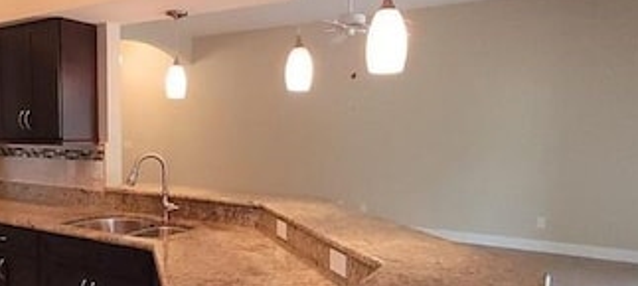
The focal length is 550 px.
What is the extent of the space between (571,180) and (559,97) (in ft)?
2.91

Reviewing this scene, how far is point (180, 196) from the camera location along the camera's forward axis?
311cm

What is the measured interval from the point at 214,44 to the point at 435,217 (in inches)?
153

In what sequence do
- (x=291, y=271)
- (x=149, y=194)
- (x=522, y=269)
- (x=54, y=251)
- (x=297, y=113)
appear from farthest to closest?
1. (x=297, y=113)
2. (x=149, y=194)
3. (x=54, y=251)
4. (x=291, y=271)
5. (x=522, y=269)

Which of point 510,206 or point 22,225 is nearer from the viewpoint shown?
point 22,225

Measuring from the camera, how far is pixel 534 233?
668 centimetres

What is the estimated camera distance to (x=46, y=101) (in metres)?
3.16

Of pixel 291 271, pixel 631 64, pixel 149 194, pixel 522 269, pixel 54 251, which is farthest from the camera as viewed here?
pixel 631 64

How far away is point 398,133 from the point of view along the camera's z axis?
7.20 meters

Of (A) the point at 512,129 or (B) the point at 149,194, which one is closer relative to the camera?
(B) the point at 149,194

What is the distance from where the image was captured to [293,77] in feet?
8.28

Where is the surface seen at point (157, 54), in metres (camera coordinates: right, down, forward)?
(-2.32, -1.27, 7.69)

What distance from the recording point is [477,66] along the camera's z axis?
683 centimetres

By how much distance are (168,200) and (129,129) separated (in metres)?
5.34

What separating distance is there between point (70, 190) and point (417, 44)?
15.6 ft

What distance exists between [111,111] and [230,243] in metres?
1.46

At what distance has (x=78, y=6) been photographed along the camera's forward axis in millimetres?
2882

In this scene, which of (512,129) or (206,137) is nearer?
(512,129)

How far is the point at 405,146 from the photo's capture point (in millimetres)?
7175

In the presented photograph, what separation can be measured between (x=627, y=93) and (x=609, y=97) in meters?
0.15

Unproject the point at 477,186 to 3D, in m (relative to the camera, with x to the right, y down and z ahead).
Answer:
(1.75, 0.53, 6.86)

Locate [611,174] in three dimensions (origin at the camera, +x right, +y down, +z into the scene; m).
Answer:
(2.90, 0.36, 6.40)

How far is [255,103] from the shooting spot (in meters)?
7.85
